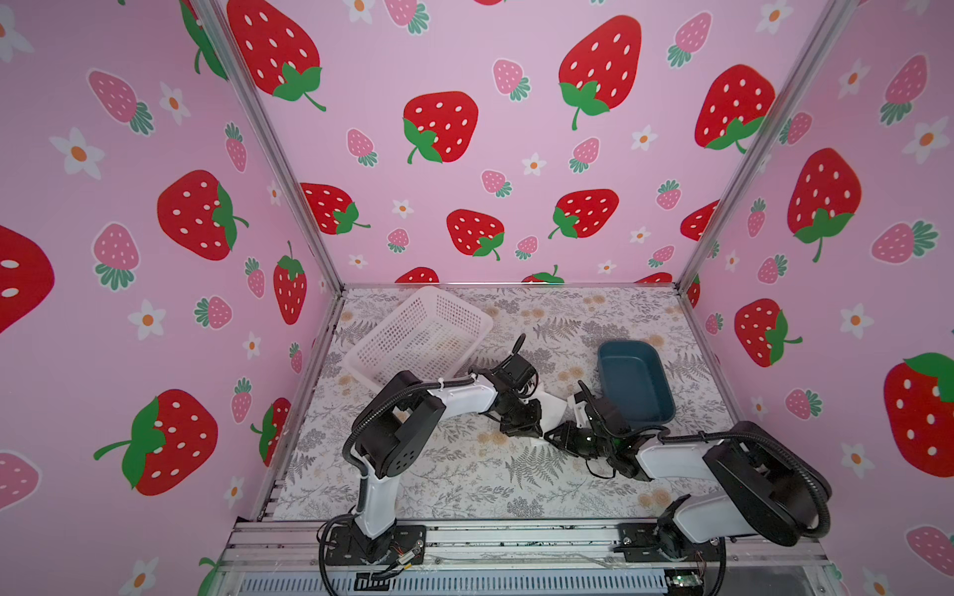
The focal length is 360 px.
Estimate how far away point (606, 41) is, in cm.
75.8
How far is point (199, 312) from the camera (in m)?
0.69
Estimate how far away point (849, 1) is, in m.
0.69
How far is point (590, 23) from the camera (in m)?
0.74
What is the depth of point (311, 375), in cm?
106.6
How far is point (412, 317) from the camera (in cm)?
108.0
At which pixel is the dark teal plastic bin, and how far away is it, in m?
(633, 375), 1.010 m
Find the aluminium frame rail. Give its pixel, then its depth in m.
(404, 550), 0.739 m
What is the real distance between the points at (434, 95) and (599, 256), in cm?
67.4
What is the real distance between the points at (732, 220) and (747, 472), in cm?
83.5
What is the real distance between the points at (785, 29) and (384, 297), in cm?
119.0
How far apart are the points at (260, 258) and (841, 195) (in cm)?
123.8
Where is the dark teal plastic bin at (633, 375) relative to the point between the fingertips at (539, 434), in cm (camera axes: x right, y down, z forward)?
27.6, -12.8, 11.6
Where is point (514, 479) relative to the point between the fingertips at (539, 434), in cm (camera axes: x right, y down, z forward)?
-6.7, 9.0, -5.0
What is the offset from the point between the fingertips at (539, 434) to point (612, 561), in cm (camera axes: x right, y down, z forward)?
12.6, 20.9, -15.9
